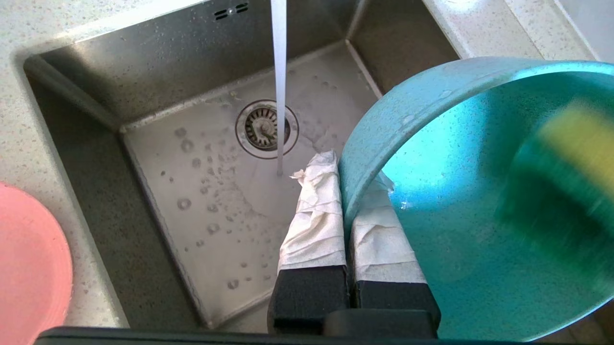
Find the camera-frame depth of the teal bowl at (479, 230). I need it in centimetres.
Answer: 18.1 centimetres
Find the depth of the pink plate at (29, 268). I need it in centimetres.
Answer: 29.0 centimetres
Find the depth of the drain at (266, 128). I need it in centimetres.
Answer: 59.1 centimetres
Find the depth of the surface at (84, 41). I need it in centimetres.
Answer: 37.1 centimetres
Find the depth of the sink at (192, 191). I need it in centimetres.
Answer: 54.2 centimetres
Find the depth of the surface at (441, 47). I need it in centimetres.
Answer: 45.8 centimetres
